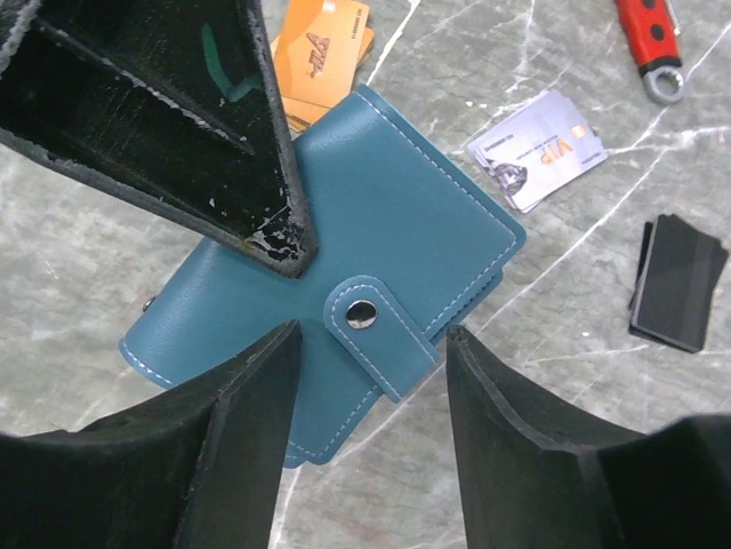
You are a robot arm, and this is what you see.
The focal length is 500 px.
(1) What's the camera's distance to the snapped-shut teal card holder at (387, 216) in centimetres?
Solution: 14.3 centimeters
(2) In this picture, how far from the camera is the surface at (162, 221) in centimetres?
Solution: 30.9 centimeters
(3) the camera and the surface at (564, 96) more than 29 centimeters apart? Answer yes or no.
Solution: Yes
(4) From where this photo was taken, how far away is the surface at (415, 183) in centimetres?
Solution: 14.0 centimeters
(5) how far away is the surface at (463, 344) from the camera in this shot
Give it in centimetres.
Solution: 12.0 centimeters
